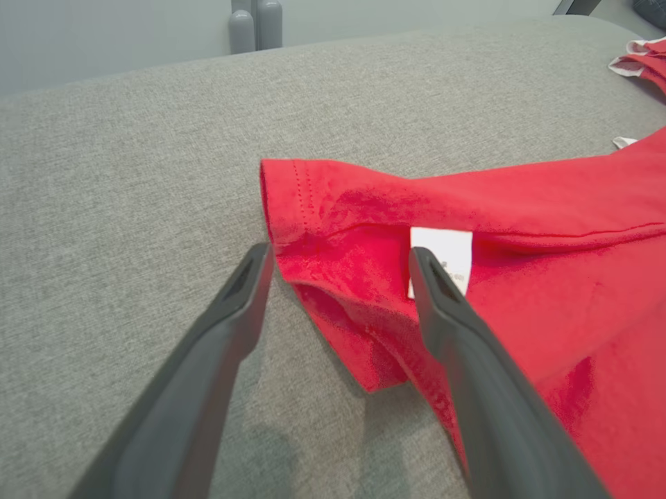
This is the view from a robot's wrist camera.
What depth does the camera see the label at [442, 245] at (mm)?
roughly 136mm
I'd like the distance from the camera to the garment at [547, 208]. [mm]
roughly 155mm
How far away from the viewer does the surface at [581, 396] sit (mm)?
roughly 129mm
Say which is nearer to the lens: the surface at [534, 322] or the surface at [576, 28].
the surface at [534, 322]
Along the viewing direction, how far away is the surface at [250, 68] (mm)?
roughly 224mm
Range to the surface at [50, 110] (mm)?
roughly 177mm
